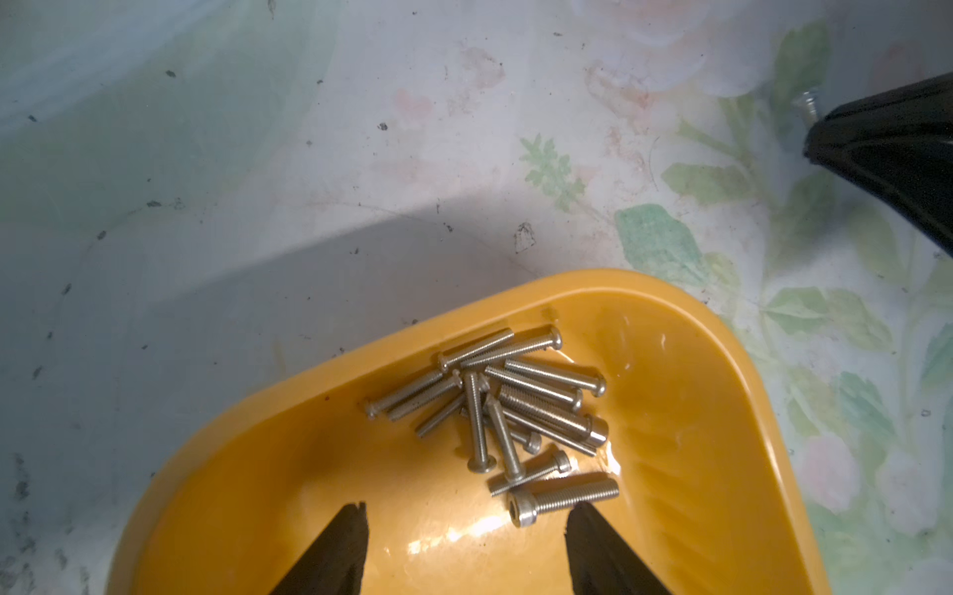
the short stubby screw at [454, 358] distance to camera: 134 mm
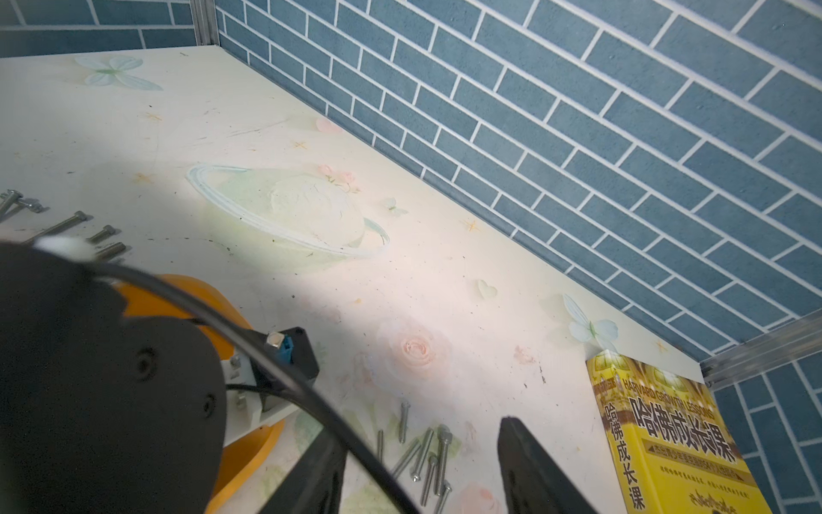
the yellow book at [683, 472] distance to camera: 317 mm
